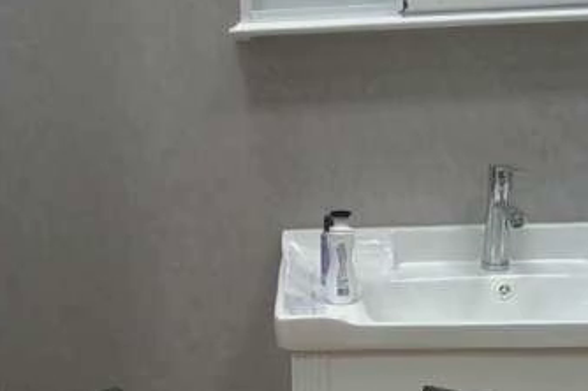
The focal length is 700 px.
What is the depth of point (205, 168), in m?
1.305
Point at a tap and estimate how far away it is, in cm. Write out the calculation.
Position in the image: (504, 215)
Edges: (501, 269), (509, 166)
Size in pixels = sqrt((509 - 501)^2 + (269 - 166)^2) = 103 px
Physical size: about 18.6 cm
Distance = focal length * physical size / size in pixels = 700 * 18.6 / 103 = 126.4 cm
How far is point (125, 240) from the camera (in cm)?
134.9
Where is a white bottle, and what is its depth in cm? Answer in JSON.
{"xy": [338, 277], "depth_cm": 105.0}
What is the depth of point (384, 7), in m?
1.185
